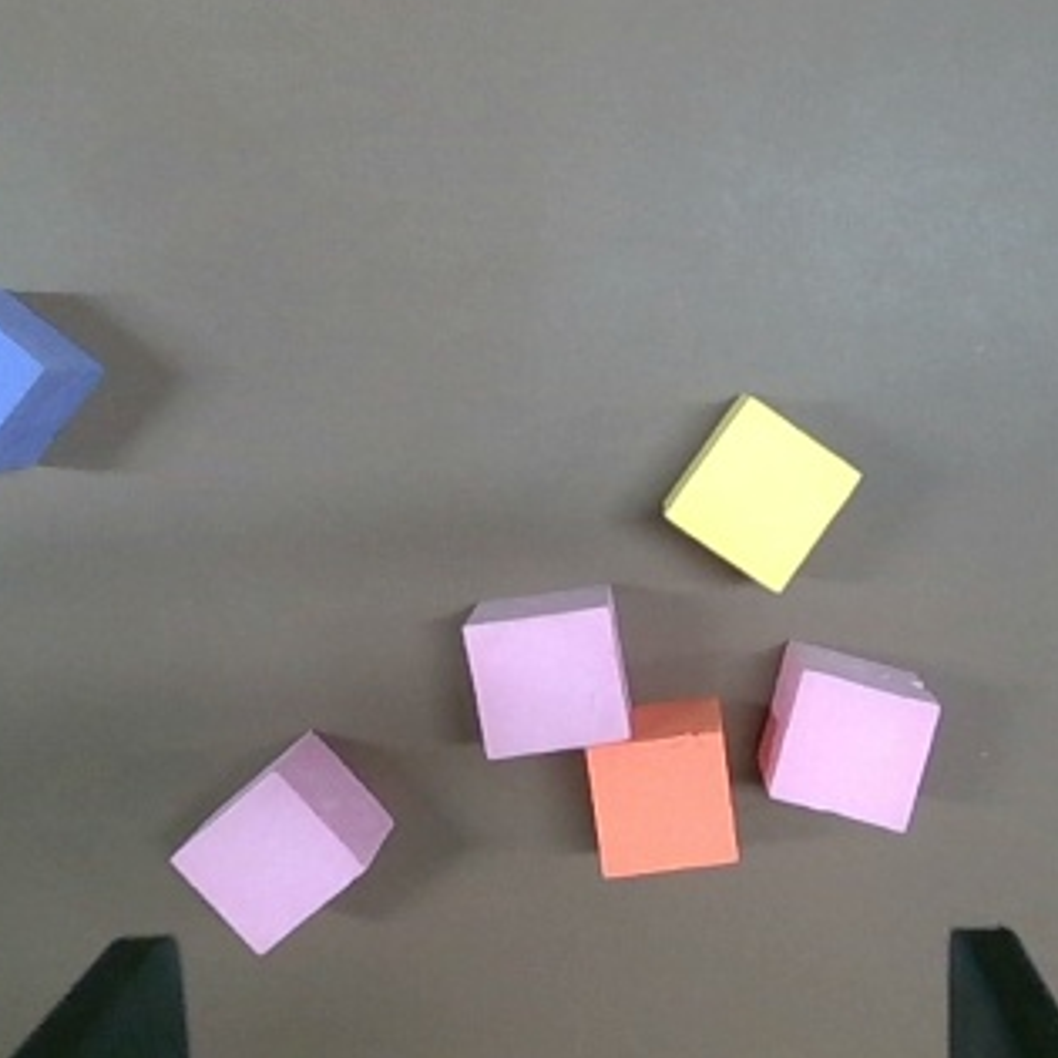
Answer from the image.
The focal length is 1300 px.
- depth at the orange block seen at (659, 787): 55.9 centimeters
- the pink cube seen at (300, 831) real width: 8.2 centimeters
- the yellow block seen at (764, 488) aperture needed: 6.1 centimeters
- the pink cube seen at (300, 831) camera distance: 56.3 centimeters
